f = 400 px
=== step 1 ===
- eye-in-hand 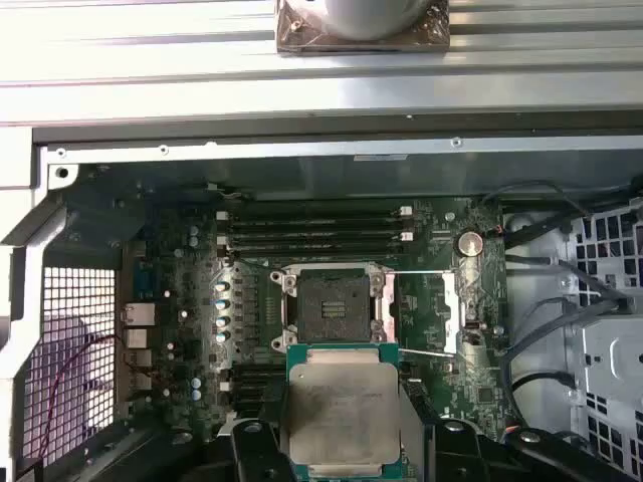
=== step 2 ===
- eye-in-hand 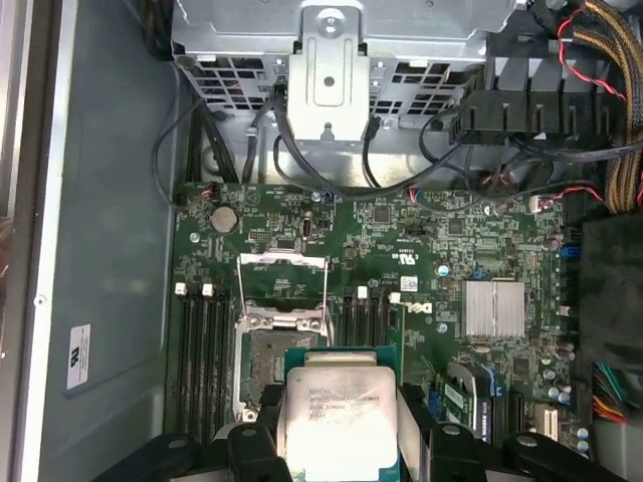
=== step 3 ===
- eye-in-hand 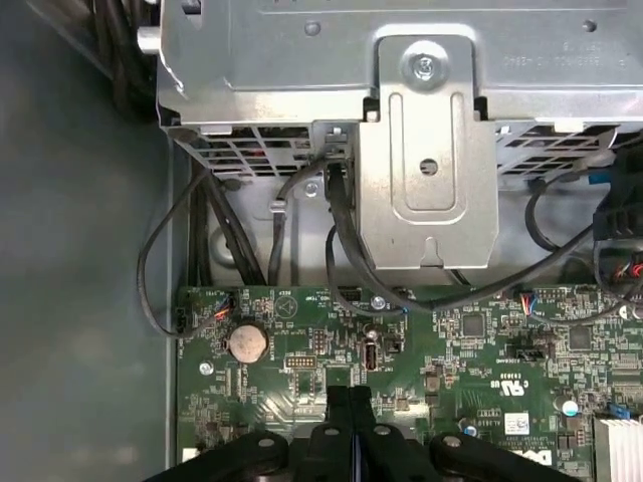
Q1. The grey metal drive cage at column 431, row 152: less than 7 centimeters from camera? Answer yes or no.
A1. No.

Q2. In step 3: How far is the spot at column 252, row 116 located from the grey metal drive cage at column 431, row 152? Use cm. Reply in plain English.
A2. Close to 6.6 centimeters.

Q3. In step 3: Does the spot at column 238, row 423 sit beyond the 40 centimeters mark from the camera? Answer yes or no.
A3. No.

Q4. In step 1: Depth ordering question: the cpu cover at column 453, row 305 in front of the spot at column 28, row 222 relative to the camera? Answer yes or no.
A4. No.

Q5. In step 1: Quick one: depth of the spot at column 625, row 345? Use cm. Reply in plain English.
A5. Somewhere near 24.1 centimeters.

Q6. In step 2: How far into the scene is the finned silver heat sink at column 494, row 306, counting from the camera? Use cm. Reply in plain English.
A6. It's roughly 29.8 centimeters from the lens.

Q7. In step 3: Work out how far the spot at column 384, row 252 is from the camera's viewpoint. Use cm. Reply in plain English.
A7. It's about 13.8 centimeters away.

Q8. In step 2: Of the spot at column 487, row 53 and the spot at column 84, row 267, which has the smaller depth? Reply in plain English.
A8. The spot at column 84, row 267 is closer.

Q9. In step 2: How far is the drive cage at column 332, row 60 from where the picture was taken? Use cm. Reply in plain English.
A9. Looks like 23.8 centimeters.

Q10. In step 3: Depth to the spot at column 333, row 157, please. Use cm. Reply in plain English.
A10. 16.5 centimeters from the camera.

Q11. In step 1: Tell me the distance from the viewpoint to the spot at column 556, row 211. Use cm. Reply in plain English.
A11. Roughly 34.3 centimeters.

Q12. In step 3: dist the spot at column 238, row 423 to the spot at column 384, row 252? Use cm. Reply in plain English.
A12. Approximately 13.8 centimeters.

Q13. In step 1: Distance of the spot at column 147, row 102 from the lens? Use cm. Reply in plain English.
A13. That's 36.8 centimeters.

